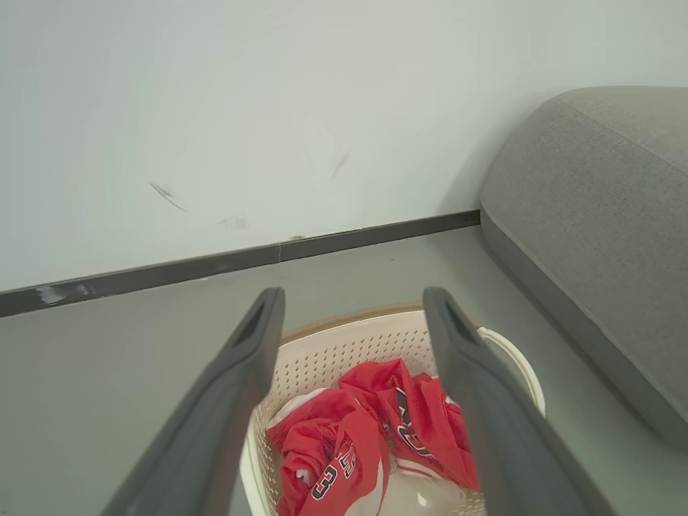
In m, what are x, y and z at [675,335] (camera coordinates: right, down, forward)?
(0.391, 0.092, 0.389)

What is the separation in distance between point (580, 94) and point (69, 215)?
28.99 inches

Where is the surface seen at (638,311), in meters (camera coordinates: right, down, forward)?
(0.372, 0.068, 0.423)

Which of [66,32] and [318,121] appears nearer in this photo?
[66,32]

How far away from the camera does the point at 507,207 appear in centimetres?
59.6

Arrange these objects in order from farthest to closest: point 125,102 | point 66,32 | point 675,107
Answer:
point 675,107 → point 125,102 → point 66,32

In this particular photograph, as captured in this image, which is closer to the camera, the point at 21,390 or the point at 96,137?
the point at 96,137

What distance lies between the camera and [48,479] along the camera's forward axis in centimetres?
40.0

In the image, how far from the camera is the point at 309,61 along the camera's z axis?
16.67 inches

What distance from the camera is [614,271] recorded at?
1.450 feet

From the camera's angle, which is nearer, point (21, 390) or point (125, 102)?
point (125, 102)

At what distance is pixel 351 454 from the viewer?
13.62 inches

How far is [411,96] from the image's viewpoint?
0.50 meters

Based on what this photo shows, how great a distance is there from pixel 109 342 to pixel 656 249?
733mm

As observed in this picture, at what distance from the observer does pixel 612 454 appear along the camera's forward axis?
18.52 inches

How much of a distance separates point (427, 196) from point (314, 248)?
23.9 centimetres

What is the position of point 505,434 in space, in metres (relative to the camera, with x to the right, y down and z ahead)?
(0.028, 0.031, 0.061)

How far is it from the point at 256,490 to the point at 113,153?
0.40 metres

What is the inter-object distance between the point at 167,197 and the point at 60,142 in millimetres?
132

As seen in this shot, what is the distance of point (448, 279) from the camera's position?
0.67 metres

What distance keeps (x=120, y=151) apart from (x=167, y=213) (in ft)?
0.36

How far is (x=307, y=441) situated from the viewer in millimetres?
361

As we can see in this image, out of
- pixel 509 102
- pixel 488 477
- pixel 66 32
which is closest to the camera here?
pixel 488 477
